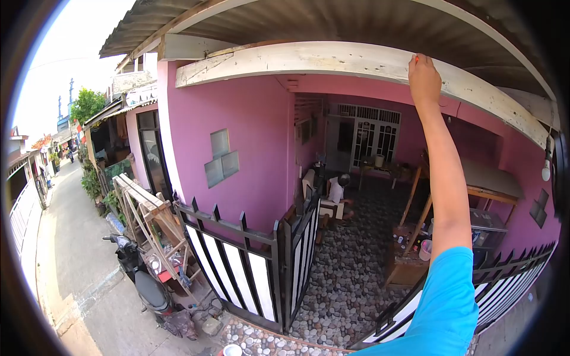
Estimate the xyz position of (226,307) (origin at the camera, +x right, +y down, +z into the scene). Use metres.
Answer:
(-0.749, 1.539, 1.662)

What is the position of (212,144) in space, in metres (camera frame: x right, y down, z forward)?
(-0.519, -0.219, 1.139)

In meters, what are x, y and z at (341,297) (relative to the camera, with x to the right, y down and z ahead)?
(0.636, 1.467, 1.801)

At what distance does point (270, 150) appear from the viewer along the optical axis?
1946 millimetres

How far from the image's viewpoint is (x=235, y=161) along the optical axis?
1.431m

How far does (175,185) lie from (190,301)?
73.21 inches

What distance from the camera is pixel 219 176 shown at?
4.174 ft

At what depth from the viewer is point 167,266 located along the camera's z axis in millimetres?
1412

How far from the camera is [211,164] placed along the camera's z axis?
1.177m

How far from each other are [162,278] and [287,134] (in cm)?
239.8

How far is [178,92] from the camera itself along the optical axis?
75.0 cm

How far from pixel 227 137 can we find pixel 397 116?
4.538m

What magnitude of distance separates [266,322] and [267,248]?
1347mm

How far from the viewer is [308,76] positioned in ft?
6.479

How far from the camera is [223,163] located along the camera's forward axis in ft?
4.281

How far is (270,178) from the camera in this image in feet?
6.714
